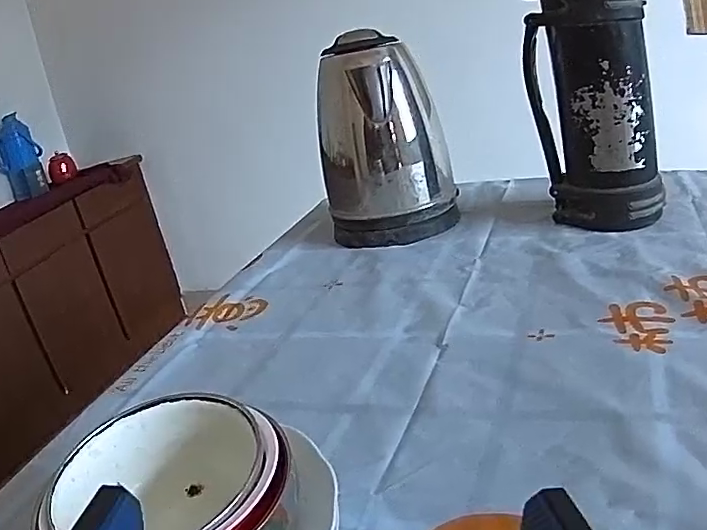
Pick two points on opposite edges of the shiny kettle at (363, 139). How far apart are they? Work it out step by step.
True size ≈ 14.4 cm
Endpoints: (320, 148), (440, 126)
Apparent size = √((440 - 320)² + (148 - 126)²) = 122 px
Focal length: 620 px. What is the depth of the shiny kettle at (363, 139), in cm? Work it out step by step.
Distance from the camera = focal length × true size / apparent size = 620 × 14.4 / 122 = 73.2 cm
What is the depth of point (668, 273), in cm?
49.0
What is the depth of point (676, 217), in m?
0.599
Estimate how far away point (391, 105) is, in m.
0.651
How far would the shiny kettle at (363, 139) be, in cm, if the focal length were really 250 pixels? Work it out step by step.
Distance from the camera = focal length × true size / apparent size = 250 × 14.4 / 122 = 29.5 cm
